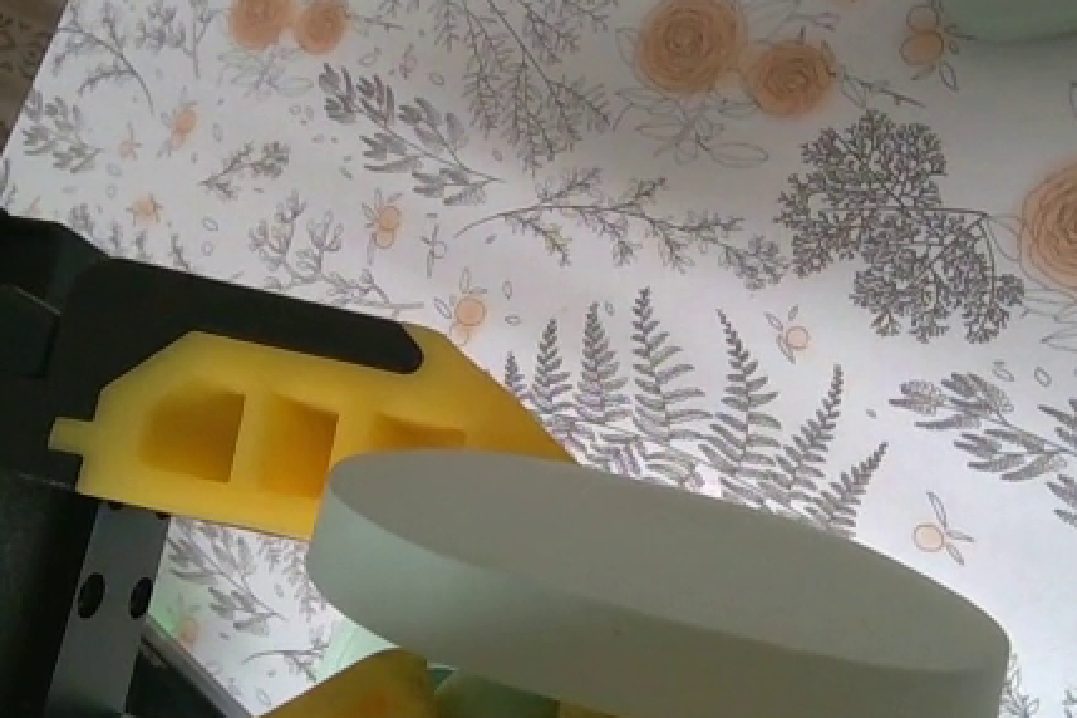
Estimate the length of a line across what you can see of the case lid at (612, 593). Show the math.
True size ≈ 5.6 cm
Opposite edges: (318, 515), (998, 696)
Size in pixels = sqrt((998 - 318)^2 + (696 - 515)^2) = 704 px
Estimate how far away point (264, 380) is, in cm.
10.7
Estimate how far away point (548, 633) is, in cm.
6.9
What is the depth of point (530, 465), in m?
0.10
